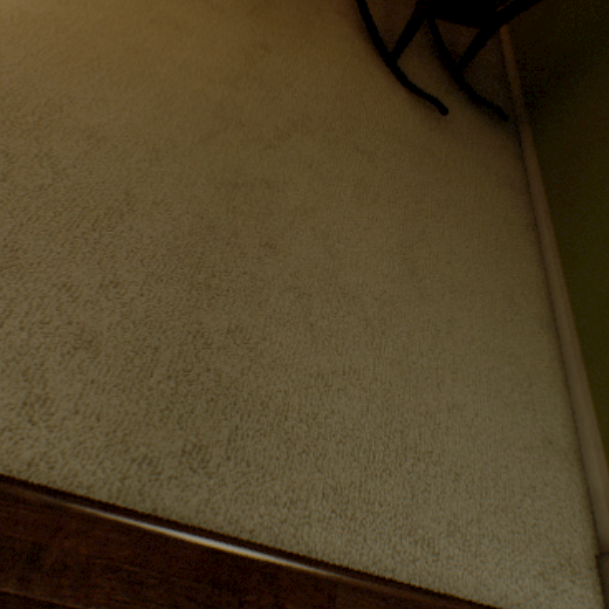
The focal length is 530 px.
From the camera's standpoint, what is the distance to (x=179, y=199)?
1.58 metres

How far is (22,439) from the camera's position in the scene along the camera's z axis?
110 cm

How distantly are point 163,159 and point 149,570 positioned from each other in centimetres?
111

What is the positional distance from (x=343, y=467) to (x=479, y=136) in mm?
1917

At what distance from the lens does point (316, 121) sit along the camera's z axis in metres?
2.07

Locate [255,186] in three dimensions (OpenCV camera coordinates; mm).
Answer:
(-151, -395, 1729)

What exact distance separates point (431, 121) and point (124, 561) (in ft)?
7.02

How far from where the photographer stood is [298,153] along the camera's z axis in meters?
1.91

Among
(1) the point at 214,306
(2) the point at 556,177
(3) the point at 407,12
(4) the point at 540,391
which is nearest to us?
(1) the point at 214,306

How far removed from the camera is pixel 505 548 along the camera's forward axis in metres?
1.30

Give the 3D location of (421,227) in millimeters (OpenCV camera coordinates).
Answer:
(442, -294, 1916)

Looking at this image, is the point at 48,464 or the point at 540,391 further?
the point at 540,391

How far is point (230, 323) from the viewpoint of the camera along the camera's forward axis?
1400 mm

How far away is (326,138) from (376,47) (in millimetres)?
929

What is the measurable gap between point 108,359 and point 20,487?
289 mm

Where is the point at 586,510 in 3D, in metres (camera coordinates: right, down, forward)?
(0.78, 0.56, 1.44)

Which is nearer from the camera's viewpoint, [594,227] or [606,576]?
[606,576]

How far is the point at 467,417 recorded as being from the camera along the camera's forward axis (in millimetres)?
1486

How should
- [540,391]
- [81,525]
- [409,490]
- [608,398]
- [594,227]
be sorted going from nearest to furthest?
[81,525] < [409,490] < [608,398] < [540,391] < [594,227]

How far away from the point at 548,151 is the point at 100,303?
2060 mm

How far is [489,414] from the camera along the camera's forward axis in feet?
4.98

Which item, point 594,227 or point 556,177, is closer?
point 594,227

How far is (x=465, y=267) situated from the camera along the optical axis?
1874 millimetres
